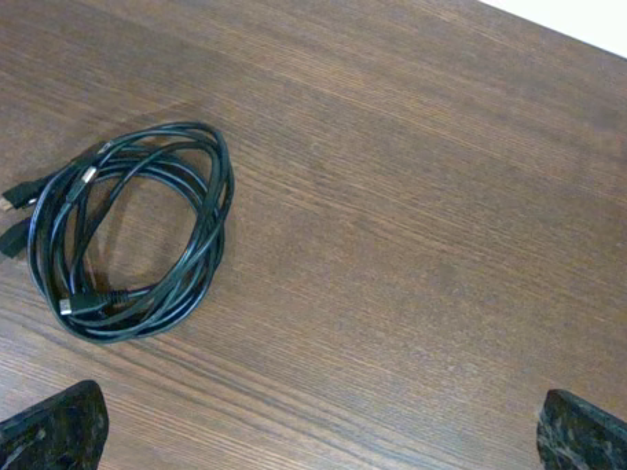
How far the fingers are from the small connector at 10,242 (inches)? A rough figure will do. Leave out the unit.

13

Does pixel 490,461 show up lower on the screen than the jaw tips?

yes

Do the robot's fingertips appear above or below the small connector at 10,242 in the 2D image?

below

